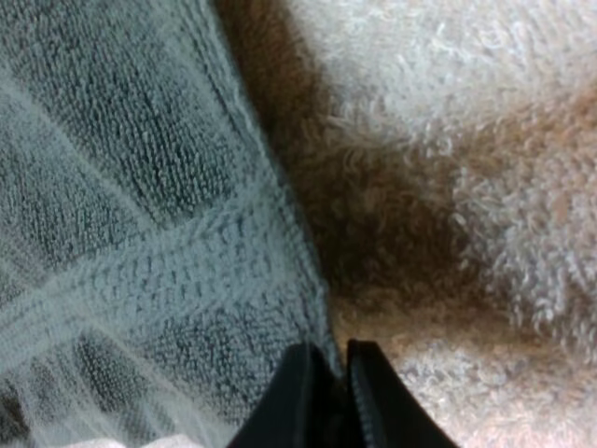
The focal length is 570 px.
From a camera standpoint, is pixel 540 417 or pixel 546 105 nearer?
pixel 546 105

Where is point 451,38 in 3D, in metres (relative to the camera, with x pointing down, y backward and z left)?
(-0.038, -0.113, -0.029)

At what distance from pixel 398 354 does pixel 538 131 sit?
0.216ft

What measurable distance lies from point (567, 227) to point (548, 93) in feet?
0.09

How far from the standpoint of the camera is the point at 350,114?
13.1 centimetres

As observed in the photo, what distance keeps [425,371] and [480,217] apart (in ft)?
0.15

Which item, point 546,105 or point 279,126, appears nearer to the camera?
point 546,105

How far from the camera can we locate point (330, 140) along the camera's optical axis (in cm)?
13.6

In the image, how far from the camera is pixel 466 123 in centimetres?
11.7

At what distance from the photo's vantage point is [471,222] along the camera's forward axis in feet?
0.41

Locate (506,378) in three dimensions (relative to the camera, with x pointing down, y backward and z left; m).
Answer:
(0.034, -0.134, -0.047)

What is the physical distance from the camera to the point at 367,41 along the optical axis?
0.12m

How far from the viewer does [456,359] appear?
139mm

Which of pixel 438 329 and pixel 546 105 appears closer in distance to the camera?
pixel 546 105

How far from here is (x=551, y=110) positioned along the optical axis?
0.11 m

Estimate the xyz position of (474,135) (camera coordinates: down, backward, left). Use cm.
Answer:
(-2.0, -11.8, -3.5)

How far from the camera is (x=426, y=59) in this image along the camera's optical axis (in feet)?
0.39

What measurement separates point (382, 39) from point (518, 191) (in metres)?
0.04

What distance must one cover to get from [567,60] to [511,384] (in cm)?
7.3

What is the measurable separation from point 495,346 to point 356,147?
0.06 m

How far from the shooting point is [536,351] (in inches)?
5.01
